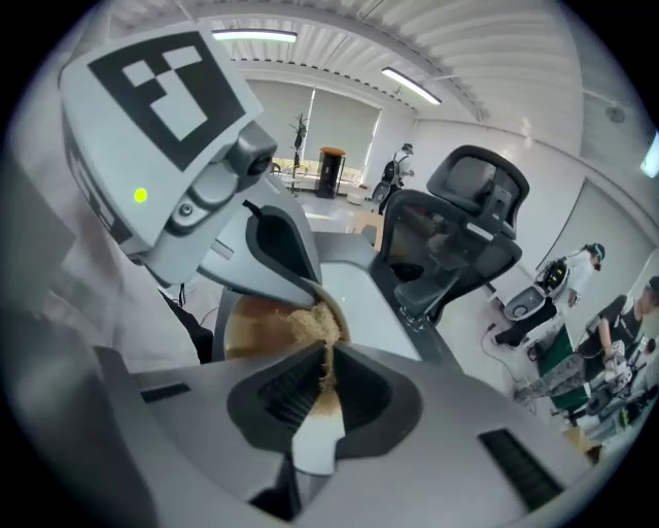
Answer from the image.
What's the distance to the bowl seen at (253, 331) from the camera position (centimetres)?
12.9 cm

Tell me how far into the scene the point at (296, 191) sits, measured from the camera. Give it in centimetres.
334.9 cm

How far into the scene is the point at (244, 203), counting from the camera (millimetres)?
105 mm

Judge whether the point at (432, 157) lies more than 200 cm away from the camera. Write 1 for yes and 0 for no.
1

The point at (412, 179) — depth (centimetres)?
351.0 cm

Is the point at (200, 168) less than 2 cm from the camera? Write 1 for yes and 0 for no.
0

